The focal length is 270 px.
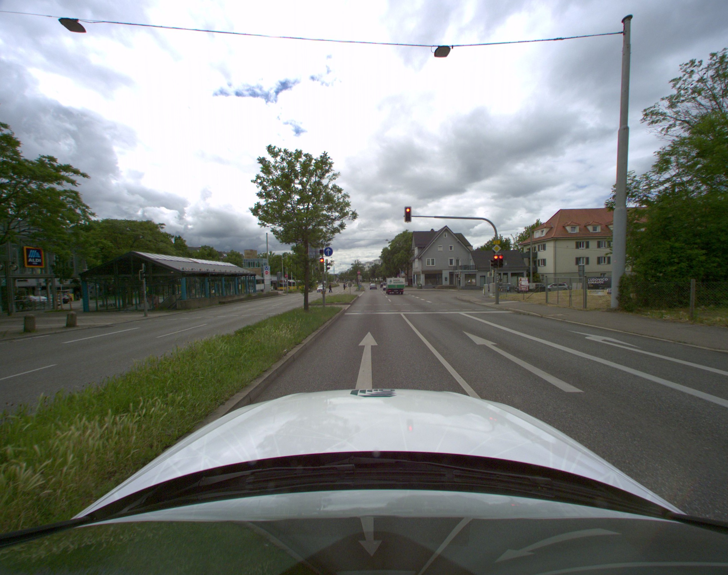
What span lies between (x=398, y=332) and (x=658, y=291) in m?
11.0

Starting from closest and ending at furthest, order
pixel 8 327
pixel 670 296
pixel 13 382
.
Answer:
pixel 13 382, pixel 670 296, pixel 8 327

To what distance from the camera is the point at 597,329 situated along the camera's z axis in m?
8.67

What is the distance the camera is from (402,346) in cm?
669

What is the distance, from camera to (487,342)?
691 cm

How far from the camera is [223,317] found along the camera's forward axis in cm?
1514

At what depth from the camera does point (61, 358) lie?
695 centimetres

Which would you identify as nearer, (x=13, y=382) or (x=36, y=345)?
(x=13, y=382)

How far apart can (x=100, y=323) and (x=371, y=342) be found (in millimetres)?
15925

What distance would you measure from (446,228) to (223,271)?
39.5m

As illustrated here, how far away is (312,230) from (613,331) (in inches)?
448

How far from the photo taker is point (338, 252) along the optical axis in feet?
57.5

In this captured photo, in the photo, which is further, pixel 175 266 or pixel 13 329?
pixel 175 266

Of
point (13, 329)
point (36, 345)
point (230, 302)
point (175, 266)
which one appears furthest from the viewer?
point (230, 302)

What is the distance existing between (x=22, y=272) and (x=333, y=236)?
3084 centimetres

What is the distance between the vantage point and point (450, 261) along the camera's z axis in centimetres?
5324

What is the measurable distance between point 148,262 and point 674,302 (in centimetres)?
3051

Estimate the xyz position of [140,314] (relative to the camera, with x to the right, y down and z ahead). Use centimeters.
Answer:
(-1551, 195, 1851)

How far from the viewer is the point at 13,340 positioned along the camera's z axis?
410 inches

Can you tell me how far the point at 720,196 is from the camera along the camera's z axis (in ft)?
36.6

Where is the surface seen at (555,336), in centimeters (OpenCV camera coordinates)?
(516, 139, 755)

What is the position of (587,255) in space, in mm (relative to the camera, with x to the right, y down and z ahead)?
(38965, -5309, 48507)
